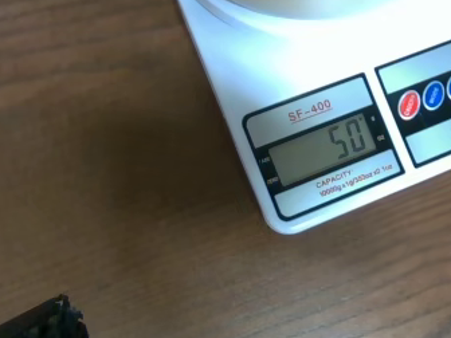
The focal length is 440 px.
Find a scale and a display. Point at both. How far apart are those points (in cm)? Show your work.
Scale: pixel (372, 97), depth ≈ 22.1 cm
Display: pixel (338, 142), depth ≈ 21.7 cm
Offset across the image ≈ 2.9 cm
Depth offset = 22.1 − 21.7 = 0.4 cm
Total distance = √(offset across the image² + depth offset²) = √(2.9² + 0.4²) = 2.9 cm
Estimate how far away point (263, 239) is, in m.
0.222
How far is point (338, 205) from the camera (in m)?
0.214
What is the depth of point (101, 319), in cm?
20.9
